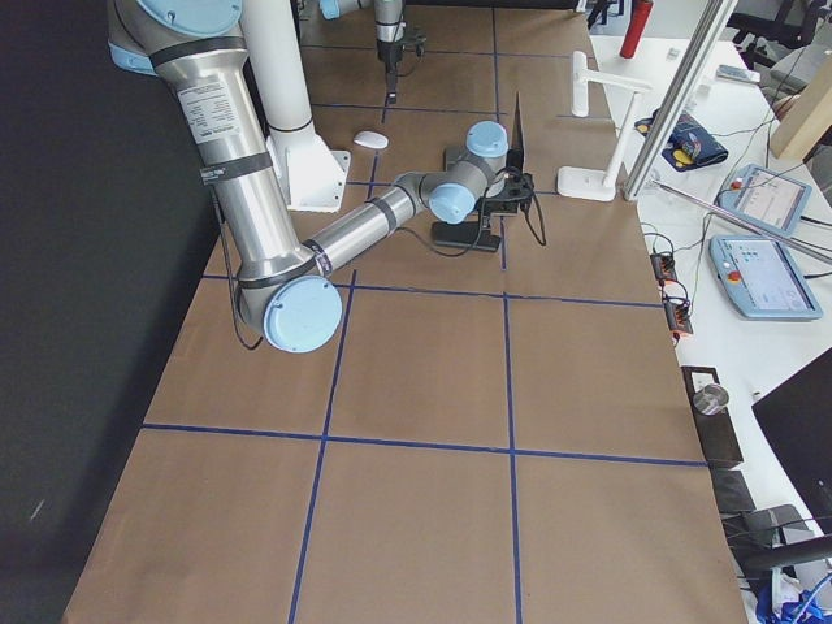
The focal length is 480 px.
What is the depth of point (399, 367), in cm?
112.0
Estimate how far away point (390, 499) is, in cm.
95.5
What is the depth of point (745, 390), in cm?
119.7
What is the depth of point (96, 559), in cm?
89.3
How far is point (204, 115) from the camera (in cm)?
59.0
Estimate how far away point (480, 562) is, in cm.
89.2
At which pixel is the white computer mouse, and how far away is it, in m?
(368, 138), 1.578 m
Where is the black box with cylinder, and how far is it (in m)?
(709, 398), 1.085 m
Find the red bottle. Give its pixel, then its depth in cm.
(638, 20), 200.4 cm
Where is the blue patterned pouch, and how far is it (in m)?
(690, 143), 1.722 m
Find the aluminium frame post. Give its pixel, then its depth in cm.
(632, 190), 141.3 cm
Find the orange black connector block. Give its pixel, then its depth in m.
(675, 295), 1.362 m
